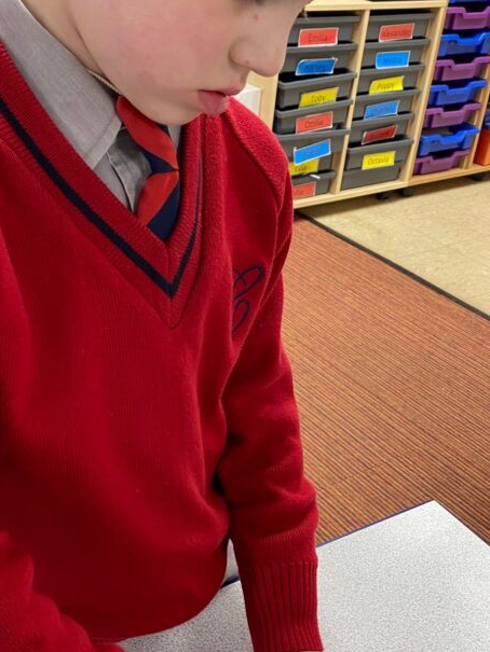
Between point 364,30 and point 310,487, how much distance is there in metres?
2.54

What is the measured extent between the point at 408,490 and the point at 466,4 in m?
2.30

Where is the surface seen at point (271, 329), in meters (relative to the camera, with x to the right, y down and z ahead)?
(0.02, 0.00, 0.76)

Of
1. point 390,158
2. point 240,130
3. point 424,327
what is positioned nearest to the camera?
point 240,130

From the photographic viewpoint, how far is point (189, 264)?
0.60 meters

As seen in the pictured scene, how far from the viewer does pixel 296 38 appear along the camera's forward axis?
2814 millimetres

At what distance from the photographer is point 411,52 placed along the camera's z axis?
3233 millimetres

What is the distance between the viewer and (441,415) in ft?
7.04

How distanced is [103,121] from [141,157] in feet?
0.17

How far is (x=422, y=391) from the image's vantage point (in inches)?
87.9

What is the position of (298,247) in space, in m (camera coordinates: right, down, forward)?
(0.19, -0.28, 2.93)

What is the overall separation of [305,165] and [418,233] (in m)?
0.52

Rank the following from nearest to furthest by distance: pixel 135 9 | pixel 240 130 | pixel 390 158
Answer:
pixel 135 9
pixel 240 130
pixel 390 158

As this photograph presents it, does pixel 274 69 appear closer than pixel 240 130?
Yes

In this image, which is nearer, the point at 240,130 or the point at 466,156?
the point at 240,130

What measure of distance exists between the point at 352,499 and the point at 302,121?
1.58m

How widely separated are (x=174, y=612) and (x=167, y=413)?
197 mm

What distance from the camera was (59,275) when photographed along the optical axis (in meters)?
0.52

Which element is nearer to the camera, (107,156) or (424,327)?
(107,156)

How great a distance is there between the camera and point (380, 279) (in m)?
2.77

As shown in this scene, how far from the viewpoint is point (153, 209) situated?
570 mm

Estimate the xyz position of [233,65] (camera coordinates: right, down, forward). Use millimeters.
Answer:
(-7, -149, 476)

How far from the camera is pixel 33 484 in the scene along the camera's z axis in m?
0.57
